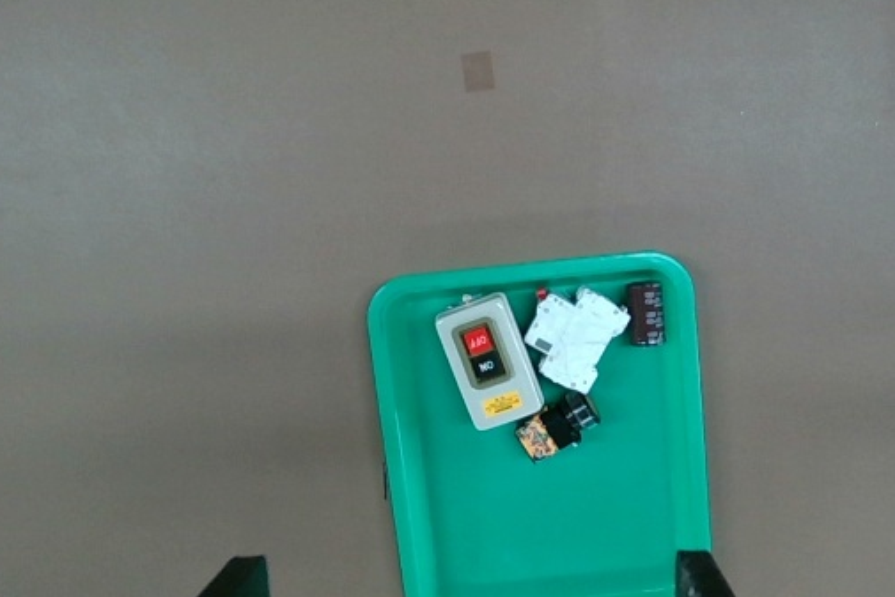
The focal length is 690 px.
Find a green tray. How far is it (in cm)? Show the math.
Pixel: (552, 551)
Edges: (387, 468), (701, 437)
Size in pixels = sqrt((701 - 387)**2 + (468 - 437)**2) = 316 px
Physical size ~ 26.2 cm
Distance = focal length * physical size / size in pixels = 690 * 26.2 / 316 = 57.2 cm
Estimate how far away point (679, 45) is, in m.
0.55
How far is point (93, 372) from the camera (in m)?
0.59
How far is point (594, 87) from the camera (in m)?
0.55
